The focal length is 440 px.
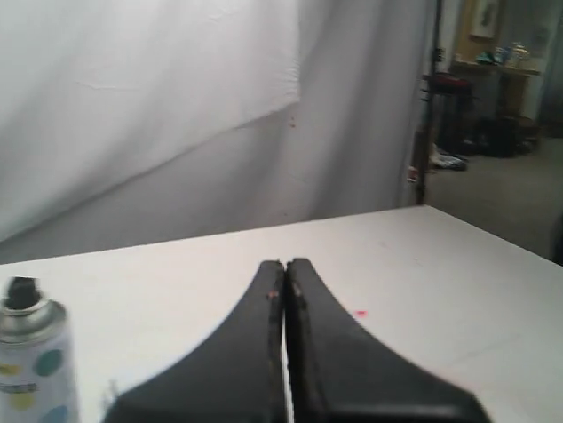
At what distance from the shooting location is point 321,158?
1.208 meters

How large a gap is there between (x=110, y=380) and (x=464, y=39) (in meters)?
5.393

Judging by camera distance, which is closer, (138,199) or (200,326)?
(200,326)

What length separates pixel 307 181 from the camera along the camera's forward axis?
1.211m

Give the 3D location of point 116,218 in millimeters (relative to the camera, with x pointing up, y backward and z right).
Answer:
(-14, -969, -363)

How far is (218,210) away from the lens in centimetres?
109.9

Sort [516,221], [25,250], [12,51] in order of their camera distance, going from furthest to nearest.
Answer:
[516,221] → [25,250] → [12,51]

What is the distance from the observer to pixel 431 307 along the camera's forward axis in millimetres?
642

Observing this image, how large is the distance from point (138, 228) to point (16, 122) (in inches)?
13.00

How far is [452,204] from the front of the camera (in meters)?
3.553

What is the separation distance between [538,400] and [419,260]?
0.313 meters

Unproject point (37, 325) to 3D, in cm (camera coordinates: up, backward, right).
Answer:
(-8.1, -31.9, -17.4)

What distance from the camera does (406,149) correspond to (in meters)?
1.373

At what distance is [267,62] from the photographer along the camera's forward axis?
101.8cm

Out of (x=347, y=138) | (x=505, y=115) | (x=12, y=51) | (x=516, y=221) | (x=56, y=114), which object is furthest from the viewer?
(x=505, y=115)

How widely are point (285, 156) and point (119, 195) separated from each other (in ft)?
1.395

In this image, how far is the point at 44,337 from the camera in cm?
31.8

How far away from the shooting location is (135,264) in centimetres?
67.4

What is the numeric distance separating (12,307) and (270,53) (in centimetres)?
84.1

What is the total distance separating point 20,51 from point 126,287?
18.70 inches

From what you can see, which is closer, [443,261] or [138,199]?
[443,261]

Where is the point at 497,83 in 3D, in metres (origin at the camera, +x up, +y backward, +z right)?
(1.495, -5.081, 2.515)

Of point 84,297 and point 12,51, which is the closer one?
point 84,297
